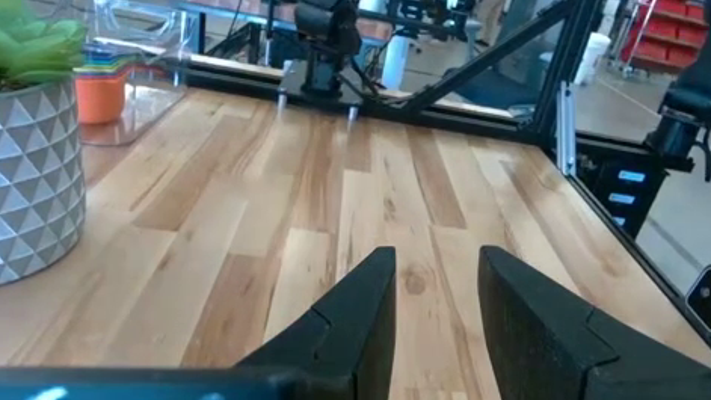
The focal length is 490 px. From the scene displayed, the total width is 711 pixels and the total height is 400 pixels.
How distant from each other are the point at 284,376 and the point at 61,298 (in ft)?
1.16

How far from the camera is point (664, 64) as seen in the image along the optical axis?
413.1 centimetres

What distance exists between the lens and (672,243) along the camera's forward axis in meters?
2.47

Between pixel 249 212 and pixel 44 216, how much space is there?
0.542 ft

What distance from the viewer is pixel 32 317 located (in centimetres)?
31.6

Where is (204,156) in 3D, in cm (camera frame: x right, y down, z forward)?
(-16.3, -4.8, 55.0)

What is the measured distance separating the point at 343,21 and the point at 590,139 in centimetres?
45.7

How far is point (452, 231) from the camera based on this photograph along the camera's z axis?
490mm

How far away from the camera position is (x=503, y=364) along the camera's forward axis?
0.289 ft

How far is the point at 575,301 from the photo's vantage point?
76 millimetres

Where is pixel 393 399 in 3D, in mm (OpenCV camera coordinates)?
(24, 121, 299)

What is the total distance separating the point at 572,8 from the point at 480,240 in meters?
0.43

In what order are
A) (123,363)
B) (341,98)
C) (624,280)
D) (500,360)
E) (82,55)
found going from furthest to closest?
(341,98) > (624,280) > (82,55) > (123,363) > (500,360)

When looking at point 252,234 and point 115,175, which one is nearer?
point 252,234

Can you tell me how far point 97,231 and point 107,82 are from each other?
227 millimetres

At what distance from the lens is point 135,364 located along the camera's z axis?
0.30 meters

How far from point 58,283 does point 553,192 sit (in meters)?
0.54

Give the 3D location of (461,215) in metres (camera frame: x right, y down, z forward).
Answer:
(0.116, 0.016, 0.527)

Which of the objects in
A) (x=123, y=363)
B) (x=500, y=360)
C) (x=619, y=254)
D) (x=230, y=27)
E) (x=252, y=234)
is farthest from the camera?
(x=230, y=27)

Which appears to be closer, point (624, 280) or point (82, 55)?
point (82, 55)

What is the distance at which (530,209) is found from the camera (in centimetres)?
56.7

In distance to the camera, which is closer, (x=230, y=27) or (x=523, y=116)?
(x=523, y=116)

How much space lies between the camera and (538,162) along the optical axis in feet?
2.35
